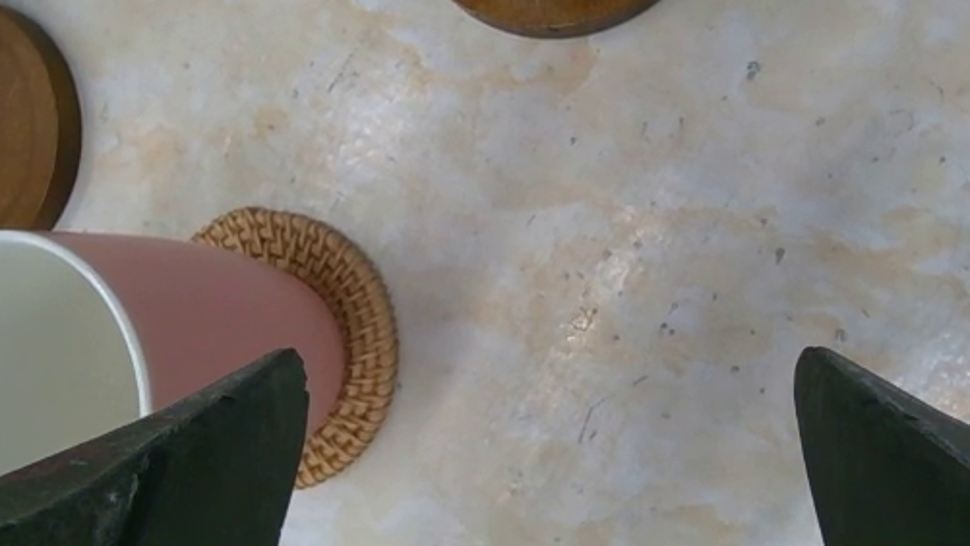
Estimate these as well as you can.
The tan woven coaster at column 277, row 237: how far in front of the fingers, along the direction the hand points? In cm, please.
I'd say 11.1 cm.

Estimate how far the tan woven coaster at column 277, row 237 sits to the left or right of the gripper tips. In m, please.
Roughly 0.098 m to the left.

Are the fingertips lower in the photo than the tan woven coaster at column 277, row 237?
Yes.

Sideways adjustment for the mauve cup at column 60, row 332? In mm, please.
About 136 mm to the left, I think.

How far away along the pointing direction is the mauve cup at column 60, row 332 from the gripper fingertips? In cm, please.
Around 5.0 cm forward.

